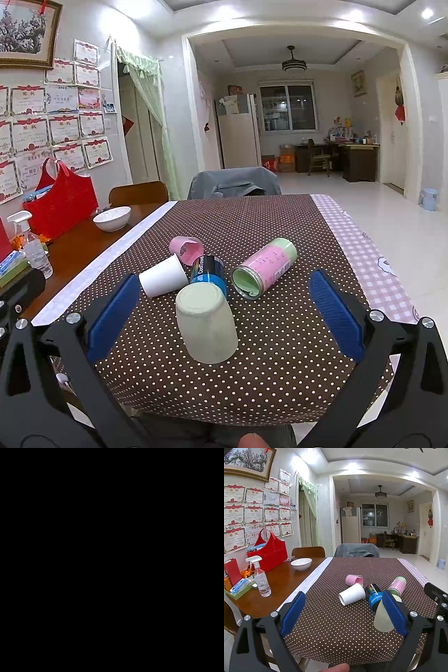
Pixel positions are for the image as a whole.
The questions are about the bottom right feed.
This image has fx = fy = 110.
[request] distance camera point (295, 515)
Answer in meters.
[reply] 1.52
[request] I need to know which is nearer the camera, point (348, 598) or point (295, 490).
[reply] point (348, 598)
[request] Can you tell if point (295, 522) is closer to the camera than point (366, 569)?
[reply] no
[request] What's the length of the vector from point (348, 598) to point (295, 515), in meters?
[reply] 1.61
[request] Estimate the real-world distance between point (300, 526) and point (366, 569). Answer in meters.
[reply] 2.21
